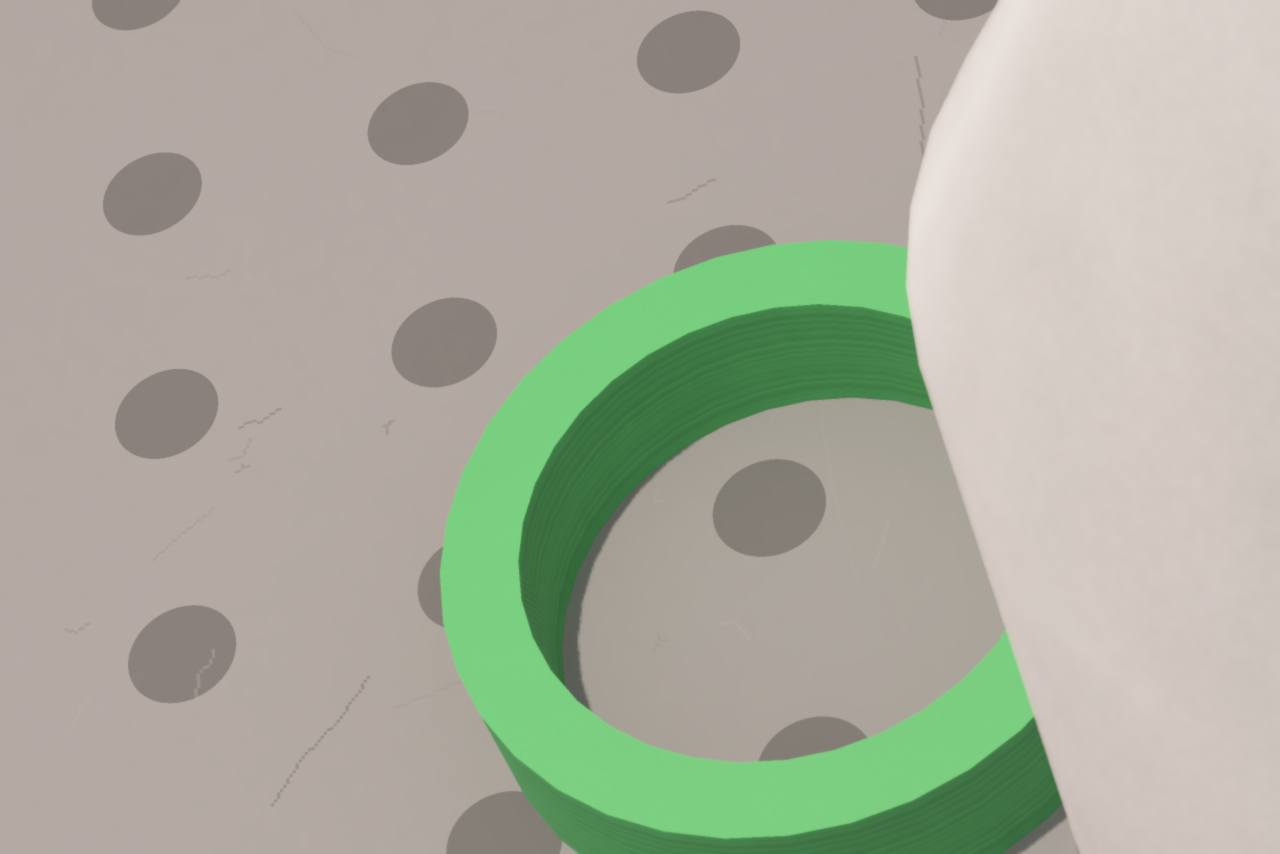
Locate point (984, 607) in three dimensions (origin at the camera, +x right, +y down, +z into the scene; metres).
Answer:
(0.049, 0.026, 0.562)

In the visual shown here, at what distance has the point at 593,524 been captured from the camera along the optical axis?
0.584 m

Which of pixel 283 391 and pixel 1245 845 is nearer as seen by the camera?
pixel 1245 845

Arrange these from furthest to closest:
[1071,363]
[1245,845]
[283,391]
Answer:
[283,391] > [1245,845] > [1071,363]

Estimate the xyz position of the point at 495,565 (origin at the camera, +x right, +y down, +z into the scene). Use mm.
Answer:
(-21, 20, 558)

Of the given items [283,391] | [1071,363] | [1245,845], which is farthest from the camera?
[283,391]

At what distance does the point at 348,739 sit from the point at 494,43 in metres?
0.132

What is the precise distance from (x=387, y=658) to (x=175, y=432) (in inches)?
2.35

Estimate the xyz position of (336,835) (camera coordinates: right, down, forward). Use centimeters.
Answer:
(-4.4, 5.9, 56.7)

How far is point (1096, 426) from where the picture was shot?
27.7 cm

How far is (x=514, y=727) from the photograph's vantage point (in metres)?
0.541

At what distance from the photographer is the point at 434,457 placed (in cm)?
60.2

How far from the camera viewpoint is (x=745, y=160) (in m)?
0.620

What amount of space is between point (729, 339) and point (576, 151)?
0.066 m

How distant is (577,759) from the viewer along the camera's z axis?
536mm

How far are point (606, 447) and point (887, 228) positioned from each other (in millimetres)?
61

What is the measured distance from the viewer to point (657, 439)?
23.07 inches

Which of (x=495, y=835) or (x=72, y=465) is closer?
(x=495, y=835)

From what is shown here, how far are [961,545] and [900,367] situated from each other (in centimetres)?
2.8

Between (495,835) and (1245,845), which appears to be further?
(495,835)

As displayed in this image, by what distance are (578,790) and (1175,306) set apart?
27.5cm

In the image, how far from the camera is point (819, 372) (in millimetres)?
584

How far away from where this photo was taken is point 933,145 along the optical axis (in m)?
0.307
